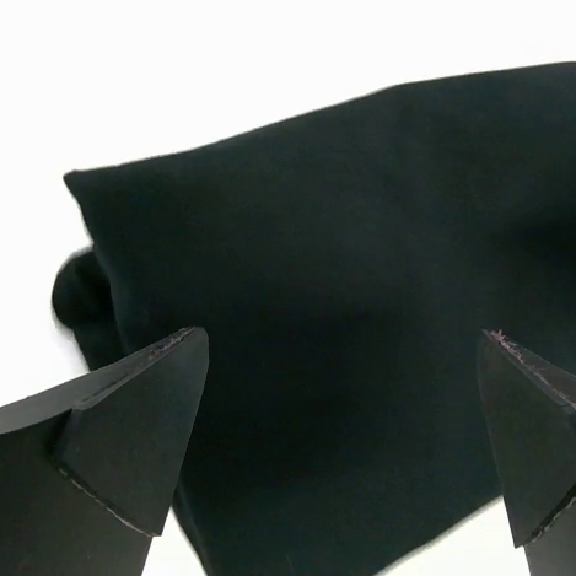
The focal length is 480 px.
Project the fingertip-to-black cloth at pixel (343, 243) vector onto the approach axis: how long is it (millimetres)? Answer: Along the tool axis, the black cloth at pixel (343, 243) sits beyond the tool tip by 70 mm.
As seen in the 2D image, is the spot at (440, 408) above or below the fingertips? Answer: In the 2D image, the spot at (440, 408) is below the fingertips.
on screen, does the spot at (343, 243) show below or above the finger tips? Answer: In the image, the spot at (343, 243) is above the finger tips.
